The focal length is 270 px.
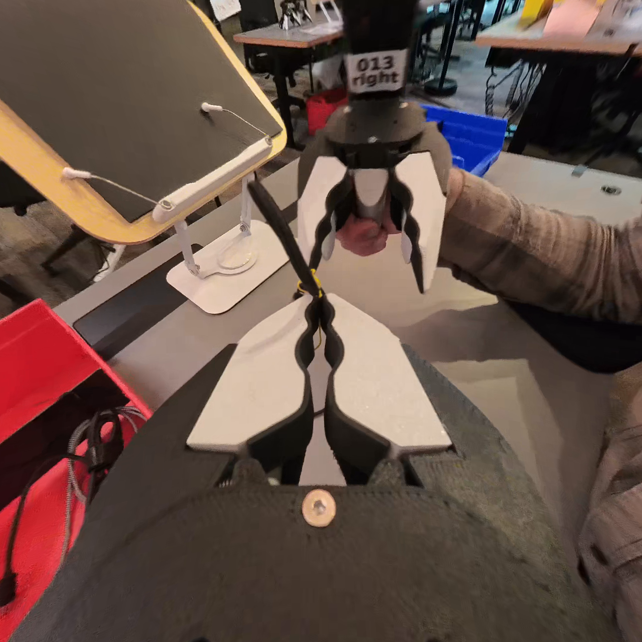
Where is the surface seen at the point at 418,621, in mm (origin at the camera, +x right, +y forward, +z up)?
(14, 37, -42)

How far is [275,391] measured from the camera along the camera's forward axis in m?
0.076

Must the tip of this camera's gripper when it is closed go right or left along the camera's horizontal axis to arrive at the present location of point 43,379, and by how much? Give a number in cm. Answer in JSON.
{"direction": "left", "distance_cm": 38.8}

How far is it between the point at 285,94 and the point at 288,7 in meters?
0.504

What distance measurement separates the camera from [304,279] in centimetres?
11.2

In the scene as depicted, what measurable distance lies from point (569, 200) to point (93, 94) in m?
0.814

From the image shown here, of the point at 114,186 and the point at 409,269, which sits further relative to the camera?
the point at 409,269

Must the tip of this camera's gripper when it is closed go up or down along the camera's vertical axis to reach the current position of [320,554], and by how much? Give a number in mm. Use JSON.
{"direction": "down", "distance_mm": 49}

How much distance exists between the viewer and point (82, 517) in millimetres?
284

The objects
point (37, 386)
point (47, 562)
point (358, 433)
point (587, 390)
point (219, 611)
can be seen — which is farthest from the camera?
point (37, 386)

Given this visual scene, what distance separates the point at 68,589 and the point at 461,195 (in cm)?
34.3

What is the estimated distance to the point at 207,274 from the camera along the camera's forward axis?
486 millimetres

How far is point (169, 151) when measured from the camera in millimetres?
333

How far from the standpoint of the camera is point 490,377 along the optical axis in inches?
13.83

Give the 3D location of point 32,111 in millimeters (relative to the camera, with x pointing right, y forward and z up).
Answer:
(-287, 269, 209)

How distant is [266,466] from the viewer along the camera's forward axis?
0.069 m

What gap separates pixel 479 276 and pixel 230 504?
0.373 meters

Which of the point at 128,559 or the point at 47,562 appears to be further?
the point at 47,562

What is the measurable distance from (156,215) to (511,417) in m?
0.480

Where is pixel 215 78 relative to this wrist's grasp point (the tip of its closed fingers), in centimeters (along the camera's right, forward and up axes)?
(-15.0, 24.2, 33.6)

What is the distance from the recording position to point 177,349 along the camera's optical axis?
40.6 cm

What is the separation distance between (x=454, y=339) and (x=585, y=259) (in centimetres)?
16.7

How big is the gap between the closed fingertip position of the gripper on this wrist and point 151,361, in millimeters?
362

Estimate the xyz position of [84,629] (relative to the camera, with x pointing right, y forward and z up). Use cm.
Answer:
(-3.2, 3.7, -4.2)

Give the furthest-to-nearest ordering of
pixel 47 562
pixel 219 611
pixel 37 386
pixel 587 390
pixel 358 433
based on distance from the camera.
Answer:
1. pixel 37 386
2. pixel 587 390
3. pixel 47 562
4. pixel 358 433
5. pixel 219 611

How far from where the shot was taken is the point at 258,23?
227.4 cm

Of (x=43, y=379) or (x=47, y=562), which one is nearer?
(x=47, y=562)
